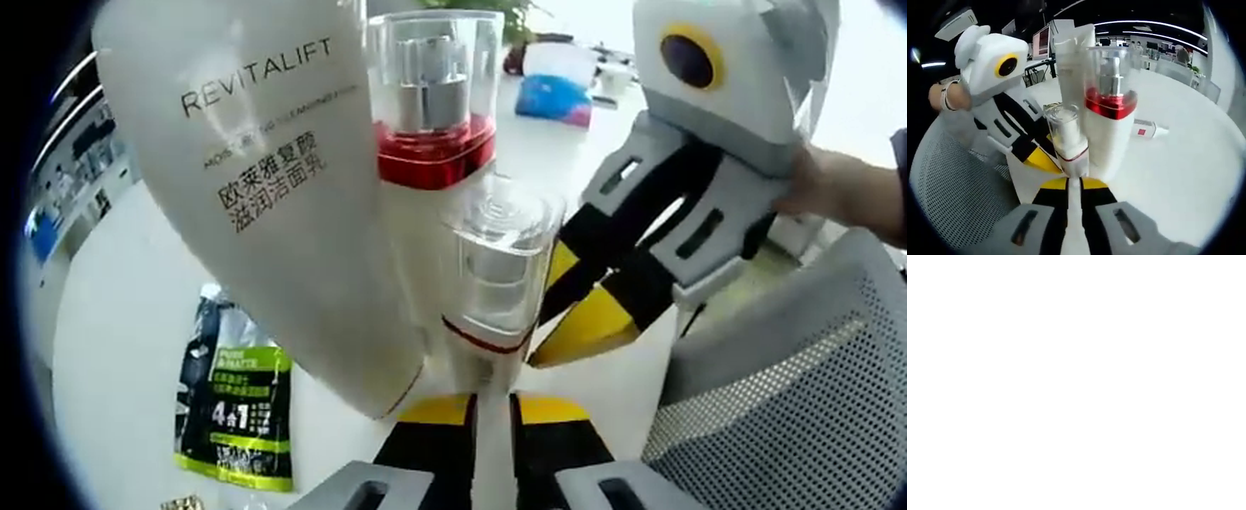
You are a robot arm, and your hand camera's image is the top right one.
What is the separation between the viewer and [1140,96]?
0.35 metres

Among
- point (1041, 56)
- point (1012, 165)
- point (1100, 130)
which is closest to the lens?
point (1100, 130)

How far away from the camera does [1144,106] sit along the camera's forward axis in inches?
11.72

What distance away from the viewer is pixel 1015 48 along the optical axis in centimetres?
7.3

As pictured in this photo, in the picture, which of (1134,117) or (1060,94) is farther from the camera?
(1060,94)

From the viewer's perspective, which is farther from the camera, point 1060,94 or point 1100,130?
point 1060,94

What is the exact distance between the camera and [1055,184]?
0.286 feet

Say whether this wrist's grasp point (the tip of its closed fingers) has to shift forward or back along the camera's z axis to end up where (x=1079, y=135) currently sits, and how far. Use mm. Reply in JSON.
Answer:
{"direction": "back", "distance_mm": 33}

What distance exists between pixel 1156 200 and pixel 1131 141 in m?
0.13

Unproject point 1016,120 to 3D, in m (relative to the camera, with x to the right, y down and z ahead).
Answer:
(-0.084, -0.009, 0.143)

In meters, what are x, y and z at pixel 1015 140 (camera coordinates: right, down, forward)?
(-0.062, 0.014, 0.105)

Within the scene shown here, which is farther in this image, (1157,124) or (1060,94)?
(1060,94)

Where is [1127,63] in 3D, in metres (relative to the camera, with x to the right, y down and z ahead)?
(0.036, -0.043, 0.061)

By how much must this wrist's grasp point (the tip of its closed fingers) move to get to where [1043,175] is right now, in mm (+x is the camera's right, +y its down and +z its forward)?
(-64, 26, 41)

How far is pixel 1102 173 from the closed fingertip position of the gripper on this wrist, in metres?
0.02

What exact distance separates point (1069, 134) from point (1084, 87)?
0.139ft

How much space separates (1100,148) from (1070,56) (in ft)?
0.30

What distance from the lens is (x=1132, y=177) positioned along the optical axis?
5.75 inches

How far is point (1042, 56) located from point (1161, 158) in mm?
820

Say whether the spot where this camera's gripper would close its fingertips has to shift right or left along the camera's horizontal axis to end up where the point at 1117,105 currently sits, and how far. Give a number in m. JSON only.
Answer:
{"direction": "right", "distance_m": 0.017}

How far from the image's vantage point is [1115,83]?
7.0 centimetres

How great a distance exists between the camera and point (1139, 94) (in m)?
0.36

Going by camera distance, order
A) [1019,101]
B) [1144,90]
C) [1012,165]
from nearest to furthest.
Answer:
[1019,101] < [1012,165] < [1144,90]

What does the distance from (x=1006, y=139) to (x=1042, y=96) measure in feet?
1.21

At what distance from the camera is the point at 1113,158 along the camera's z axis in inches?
4.17

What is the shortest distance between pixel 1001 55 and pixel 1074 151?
4.25 inches

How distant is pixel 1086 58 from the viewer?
7.9 cm
